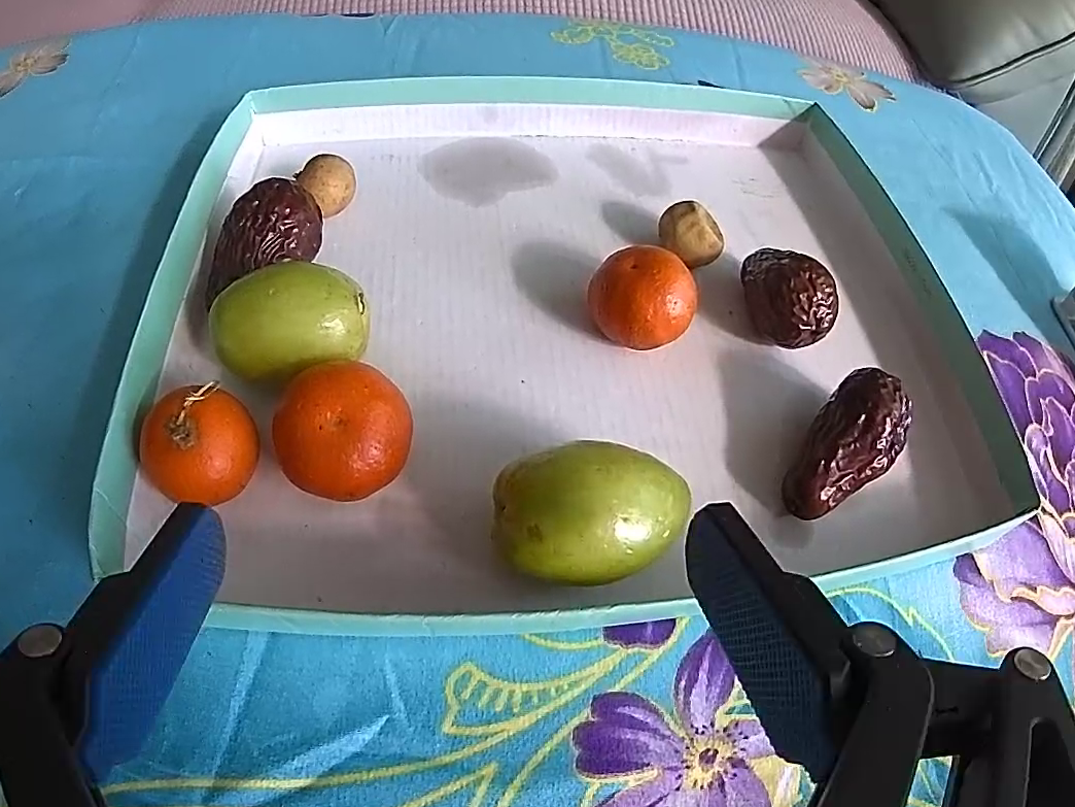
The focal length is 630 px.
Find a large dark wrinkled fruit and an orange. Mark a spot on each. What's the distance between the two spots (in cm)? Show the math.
Large dark wrinkled fruit: at (857, 436), depth ≈ 16.3 cm
Orange: at (342, 427), depth ≈ 16.2 cm
Difference across the image ≈ 15.3 cm
Depth difference = 16.3 − 16.2 = 0.1 cm
Total distance = √(difference across the image² + depth difference²) = √(15.3² + 0.1²) = 15.3 cm
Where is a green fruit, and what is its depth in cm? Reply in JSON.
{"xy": [583, 510], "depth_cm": 14.5}
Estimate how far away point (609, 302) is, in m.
0.200
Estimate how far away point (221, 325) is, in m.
0.186
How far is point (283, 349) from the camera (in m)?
0.181
